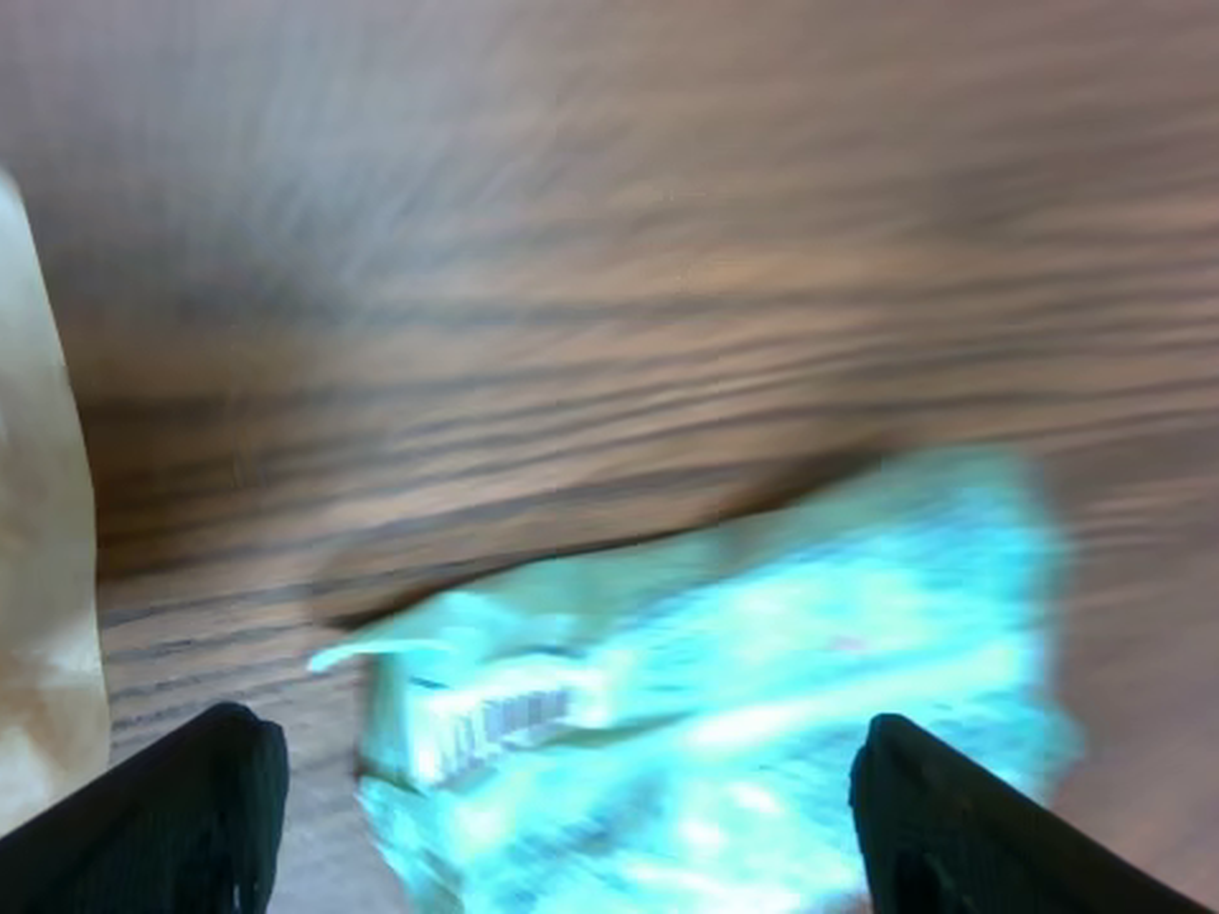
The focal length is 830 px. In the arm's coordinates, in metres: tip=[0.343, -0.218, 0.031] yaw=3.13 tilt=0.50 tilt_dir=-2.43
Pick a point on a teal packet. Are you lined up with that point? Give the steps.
Teal packet: pixel (626, 699)
Where the gripper would land: (489, 676)
Gap right in the picture ≈ 0.021 m
Gap up in the picture ≈ -0.007 m
Picture right, in the arm's axes = (cos(yaw), sin(yaw)) = (cos(3.13), sin(3.13)) = (-1.000, 0.012)
Picture up, in the arm's axes = (-sin(yaw), cos(yaw)) = (-0.012, -1.000)
Move = gap right · picture right + gap up · picture up = 0.021 · (-1.000, 0.012) + (-0.007) · (-0.012, -1.000) = (-0.021, 0.007) m
New position = tip + move = (0.343, -0.218) + (-0.021, 0.007) = (0.322, -0.211) m
Length of the move = √((-0.021)² + 0.007²) = 0.022 m
Lined up (within 0.02 m)? 0.022 ≥ 0.02, so no
